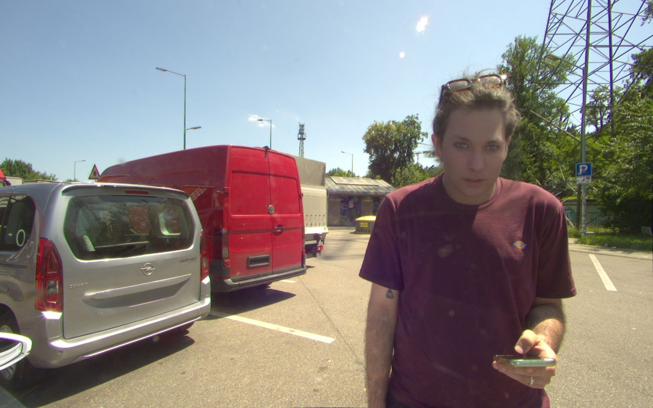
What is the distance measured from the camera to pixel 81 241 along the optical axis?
2996 millimetres

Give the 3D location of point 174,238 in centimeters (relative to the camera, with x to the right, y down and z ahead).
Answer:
(-168, 30, 368)

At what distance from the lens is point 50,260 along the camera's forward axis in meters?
2.71

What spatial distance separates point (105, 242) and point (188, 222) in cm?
89

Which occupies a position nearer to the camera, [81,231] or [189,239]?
[81,231]

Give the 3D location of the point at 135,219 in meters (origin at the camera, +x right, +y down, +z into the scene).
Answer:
(-1.91, 0.09, 3.33)

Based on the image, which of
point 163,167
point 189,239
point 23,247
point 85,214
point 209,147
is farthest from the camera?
point 163,167

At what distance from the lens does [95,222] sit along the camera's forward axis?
3.24 meters

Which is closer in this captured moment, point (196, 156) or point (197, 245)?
point (197, 245)

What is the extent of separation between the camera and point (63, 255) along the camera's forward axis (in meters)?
2.76

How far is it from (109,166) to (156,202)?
4.80 m

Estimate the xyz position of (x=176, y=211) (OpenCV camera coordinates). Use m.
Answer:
(-1.73, 0.01, 3.83)

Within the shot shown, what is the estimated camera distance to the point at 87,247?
301 cm

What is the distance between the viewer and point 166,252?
3.50 meters

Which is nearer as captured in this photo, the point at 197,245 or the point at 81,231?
the point at 81,231

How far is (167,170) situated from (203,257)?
8.99 ft

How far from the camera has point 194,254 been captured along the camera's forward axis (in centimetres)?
380

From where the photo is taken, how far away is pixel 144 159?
6.40 metres

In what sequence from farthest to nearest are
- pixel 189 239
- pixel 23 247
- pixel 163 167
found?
pixel 163 167
pixel 189 239
pixel 23 247

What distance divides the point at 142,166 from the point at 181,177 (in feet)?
4.80

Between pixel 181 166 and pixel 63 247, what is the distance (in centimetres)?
305

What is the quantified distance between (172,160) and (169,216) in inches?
98.3

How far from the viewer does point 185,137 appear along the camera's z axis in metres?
27.2
